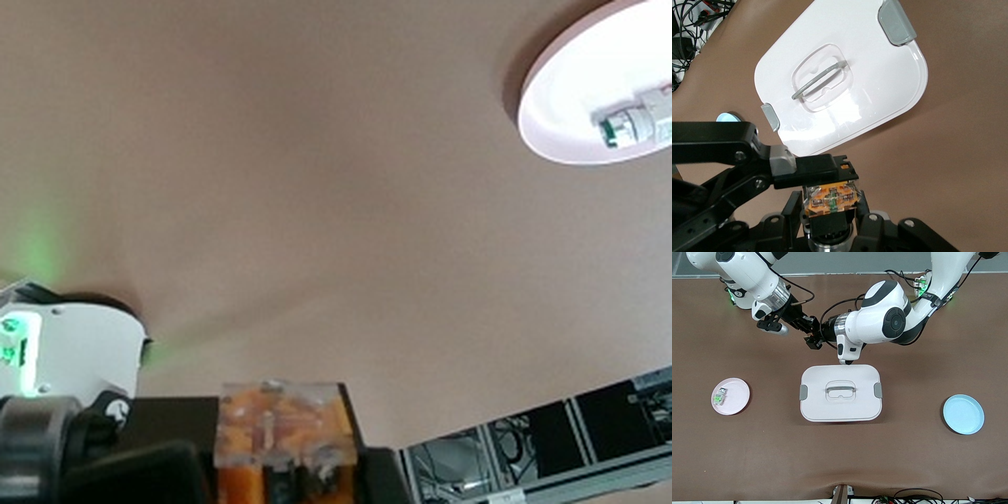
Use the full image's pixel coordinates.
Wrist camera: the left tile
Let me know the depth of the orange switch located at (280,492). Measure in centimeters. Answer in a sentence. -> The orange switch located at (280,492) is at a depth of 13.5 cm.
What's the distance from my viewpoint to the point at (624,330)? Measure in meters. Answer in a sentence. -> The point at (624,330) has a depth from the camera of 1.068 m.
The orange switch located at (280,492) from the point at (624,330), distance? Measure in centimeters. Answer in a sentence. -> The real-world distance between the orange switch located at (280,492) and the point at (624,330) is approximately 100.3 cm.
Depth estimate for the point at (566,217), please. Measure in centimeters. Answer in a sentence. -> The depth of the point at (566,217) is 80.5 cm.
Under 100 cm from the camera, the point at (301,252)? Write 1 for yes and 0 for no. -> 1
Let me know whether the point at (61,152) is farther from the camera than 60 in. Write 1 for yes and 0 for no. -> 0
